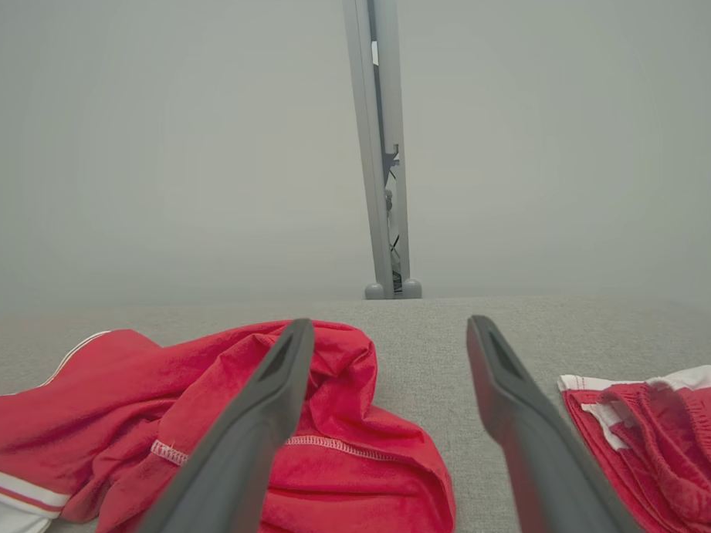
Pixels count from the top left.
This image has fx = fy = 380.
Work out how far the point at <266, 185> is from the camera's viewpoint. 71.6 cm.
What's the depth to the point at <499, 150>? 63.9 cm.
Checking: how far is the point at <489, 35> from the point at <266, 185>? 43.5 cm.
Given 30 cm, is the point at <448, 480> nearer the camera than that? Yes.
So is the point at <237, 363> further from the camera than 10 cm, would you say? Yes.
